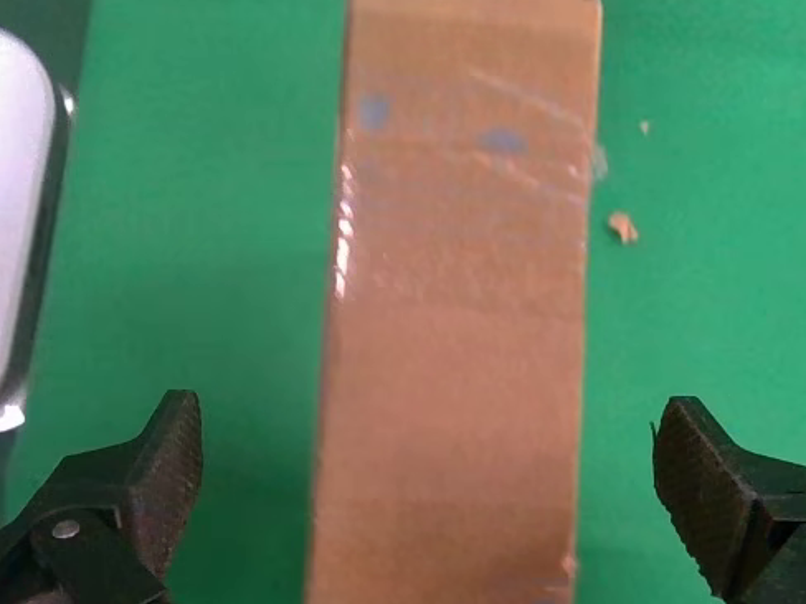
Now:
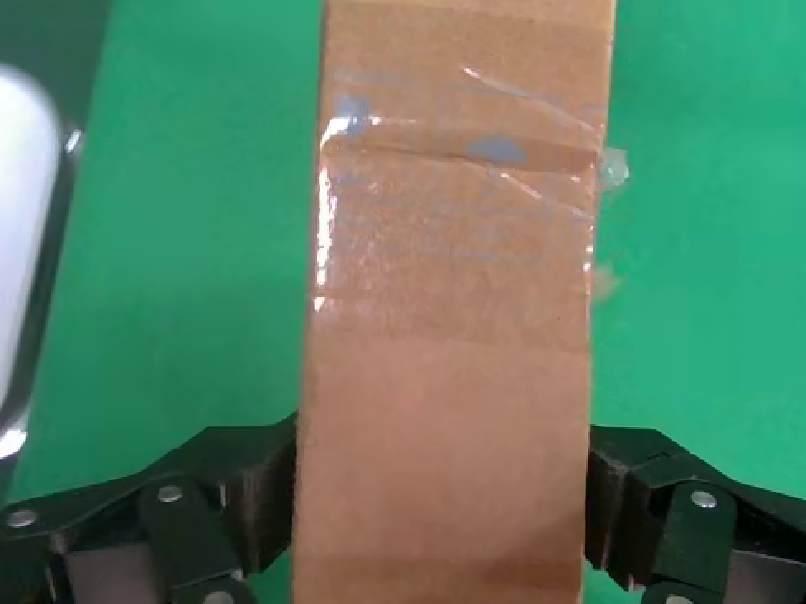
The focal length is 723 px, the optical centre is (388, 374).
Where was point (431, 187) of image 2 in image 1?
moved
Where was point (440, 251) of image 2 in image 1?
moved
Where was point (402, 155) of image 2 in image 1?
moved
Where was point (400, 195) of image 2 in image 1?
moved
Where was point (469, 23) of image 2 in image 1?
moved
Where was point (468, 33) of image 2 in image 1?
moved
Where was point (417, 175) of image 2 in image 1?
moved
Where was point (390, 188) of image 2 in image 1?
moved
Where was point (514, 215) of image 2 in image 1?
moved
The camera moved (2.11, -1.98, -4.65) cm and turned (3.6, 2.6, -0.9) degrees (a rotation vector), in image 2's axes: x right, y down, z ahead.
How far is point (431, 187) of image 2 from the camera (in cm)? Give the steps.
Same point in image 1: it moved, so can't triangulate
Depth by eye: about 12.7 cm
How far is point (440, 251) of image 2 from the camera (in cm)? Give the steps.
Same point in image 1: it moved, so can't triangulate
Depth by eye: about 12.7 cm
